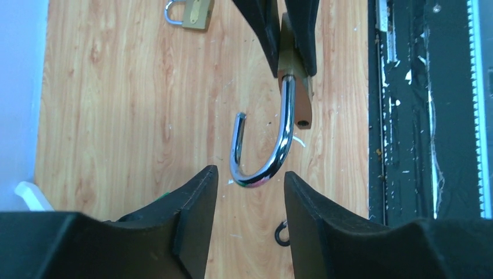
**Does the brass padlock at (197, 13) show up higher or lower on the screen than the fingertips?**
higher

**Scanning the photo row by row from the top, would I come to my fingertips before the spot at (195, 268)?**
yes

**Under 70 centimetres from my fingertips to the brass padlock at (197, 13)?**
yes

